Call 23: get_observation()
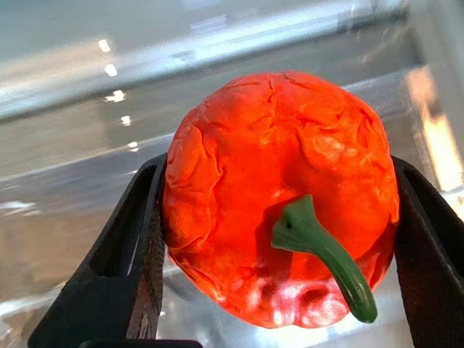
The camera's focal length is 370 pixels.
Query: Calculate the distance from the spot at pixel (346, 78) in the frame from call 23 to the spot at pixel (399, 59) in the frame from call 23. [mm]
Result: 61 mm
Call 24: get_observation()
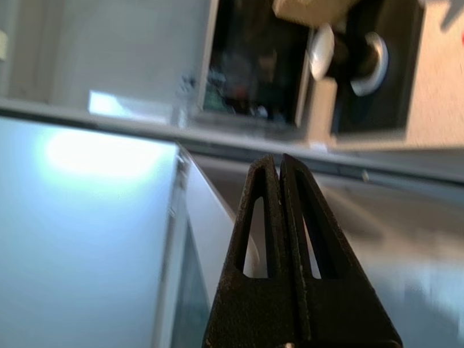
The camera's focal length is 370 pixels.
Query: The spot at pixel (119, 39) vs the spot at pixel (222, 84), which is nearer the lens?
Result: The spot at pixel (222, 84)
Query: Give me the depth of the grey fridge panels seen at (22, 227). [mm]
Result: 662 mm
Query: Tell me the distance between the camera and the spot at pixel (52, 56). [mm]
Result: 1278 mm
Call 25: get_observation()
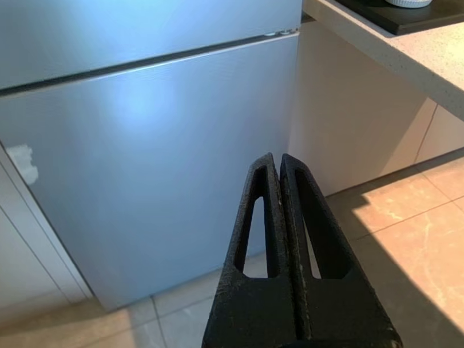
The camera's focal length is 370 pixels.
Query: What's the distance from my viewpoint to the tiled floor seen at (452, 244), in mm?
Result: 1329 mm
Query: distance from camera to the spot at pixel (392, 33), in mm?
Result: 641 mm
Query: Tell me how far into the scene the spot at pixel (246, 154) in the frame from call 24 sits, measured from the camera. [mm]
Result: 788 mm
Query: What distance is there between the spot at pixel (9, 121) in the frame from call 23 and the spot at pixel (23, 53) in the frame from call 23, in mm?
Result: 82 mm
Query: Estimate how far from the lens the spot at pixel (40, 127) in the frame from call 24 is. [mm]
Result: 665 mm
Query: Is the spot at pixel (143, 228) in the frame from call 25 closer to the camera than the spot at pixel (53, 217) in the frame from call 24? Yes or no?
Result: No
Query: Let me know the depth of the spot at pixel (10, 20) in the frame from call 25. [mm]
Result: 574 mm
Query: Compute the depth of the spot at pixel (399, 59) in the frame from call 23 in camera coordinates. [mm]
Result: 389 mm
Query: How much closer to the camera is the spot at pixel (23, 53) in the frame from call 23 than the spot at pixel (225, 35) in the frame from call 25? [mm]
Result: 383 mm
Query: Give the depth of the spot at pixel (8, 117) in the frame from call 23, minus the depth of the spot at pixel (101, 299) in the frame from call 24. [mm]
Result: -303 mm
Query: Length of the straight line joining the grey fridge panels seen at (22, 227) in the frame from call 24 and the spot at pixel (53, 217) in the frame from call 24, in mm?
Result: 54 mm
